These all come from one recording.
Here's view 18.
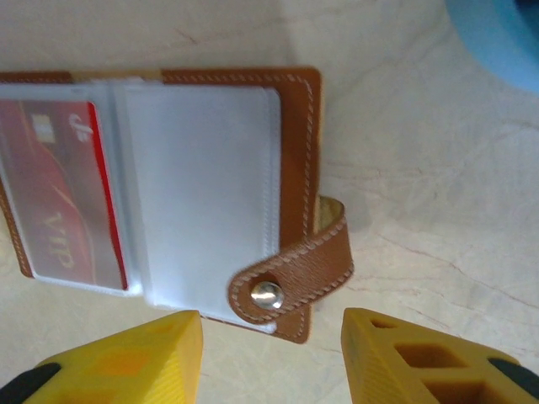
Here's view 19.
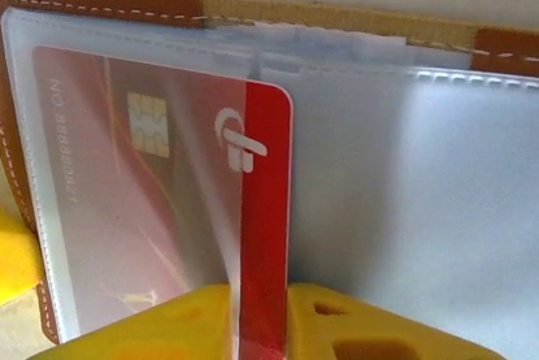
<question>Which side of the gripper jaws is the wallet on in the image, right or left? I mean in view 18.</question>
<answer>Left.</answer>
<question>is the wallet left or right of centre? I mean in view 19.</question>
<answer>Right.</answer>
